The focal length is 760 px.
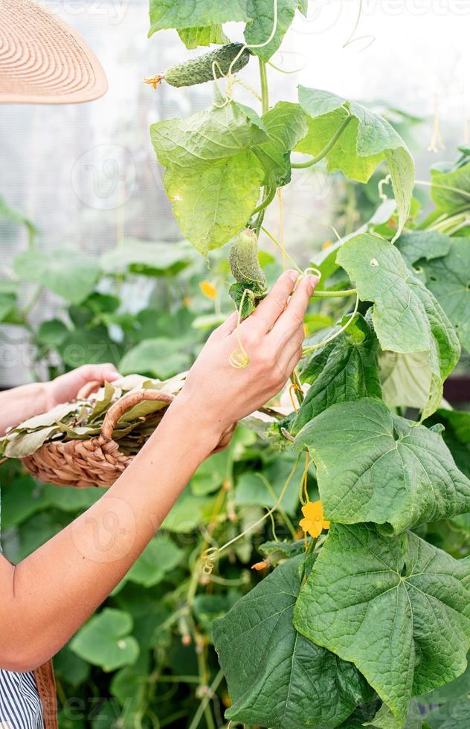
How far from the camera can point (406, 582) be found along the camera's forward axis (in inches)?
24.6

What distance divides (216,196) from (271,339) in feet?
0.38

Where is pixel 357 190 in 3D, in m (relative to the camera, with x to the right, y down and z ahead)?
(0.27, -0.38, 1.65)

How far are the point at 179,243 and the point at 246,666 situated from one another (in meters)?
1.12

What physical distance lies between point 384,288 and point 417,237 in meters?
0.29

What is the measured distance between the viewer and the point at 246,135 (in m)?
0.52

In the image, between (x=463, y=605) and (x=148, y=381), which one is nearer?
(x=463, y=605)

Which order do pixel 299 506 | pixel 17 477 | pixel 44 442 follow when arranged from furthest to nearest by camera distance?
pixel 17 477 > pixel 299 506 > pixel 44 442

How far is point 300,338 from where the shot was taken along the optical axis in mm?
597

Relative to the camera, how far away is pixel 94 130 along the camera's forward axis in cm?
165

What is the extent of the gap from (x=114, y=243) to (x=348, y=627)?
50.7 inches

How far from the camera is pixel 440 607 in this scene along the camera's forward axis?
2.06 ft

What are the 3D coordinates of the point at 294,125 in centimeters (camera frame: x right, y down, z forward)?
(4, -18, 55)

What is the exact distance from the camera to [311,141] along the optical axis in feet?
2.23

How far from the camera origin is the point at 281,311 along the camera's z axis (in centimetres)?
59

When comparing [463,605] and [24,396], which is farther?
[24,396]

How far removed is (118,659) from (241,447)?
470 millimetres

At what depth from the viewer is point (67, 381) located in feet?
3.17

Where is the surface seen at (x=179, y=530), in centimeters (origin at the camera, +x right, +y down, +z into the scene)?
(-11, 33, 149)

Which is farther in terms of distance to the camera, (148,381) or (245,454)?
(245,454)

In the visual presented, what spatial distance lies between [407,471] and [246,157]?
269mm

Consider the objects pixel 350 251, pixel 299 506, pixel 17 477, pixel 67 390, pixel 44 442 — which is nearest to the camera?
pixel 350 251

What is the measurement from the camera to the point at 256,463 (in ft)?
4.92
